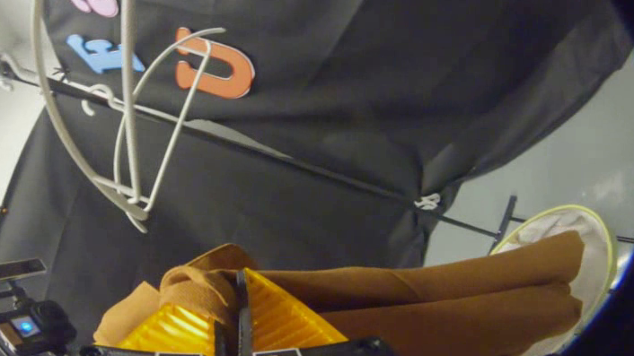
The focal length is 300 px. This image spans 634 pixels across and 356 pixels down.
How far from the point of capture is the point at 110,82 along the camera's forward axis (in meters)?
0.837

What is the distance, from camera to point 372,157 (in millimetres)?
1044

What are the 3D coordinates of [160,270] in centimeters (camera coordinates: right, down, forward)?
(-69.0, 51.1, 113.6)

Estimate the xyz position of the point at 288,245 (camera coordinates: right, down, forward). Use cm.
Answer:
(-12.0, 35.9, 132.7)

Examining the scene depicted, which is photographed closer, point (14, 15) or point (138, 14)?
point (138, 14)

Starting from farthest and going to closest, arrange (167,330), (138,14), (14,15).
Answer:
(14,15)
(138,14)
(167,330)

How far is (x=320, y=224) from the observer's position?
1271 mm

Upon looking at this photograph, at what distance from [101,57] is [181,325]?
110.3cm

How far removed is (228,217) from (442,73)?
3.422 ft

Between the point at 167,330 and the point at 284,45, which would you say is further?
the point at 284,45

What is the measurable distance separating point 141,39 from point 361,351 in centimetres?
97.7

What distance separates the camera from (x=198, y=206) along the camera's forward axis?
1180 millimetres

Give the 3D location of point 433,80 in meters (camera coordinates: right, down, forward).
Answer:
(0.355, -0.296, 0.742)

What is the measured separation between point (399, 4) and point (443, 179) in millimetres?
759

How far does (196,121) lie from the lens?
98.4 centimetres

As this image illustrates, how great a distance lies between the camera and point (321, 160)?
1.091 meters

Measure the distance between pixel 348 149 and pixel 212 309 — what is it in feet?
3.122

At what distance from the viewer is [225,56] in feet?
2.394

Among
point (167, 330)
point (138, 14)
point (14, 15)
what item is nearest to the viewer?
point (167, 330)

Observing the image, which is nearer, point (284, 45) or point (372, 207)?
point (284, 45)

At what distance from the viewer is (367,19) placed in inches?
23.88

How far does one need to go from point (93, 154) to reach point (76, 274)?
2.216ft

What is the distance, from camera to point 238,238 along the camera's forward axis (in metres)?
1.283
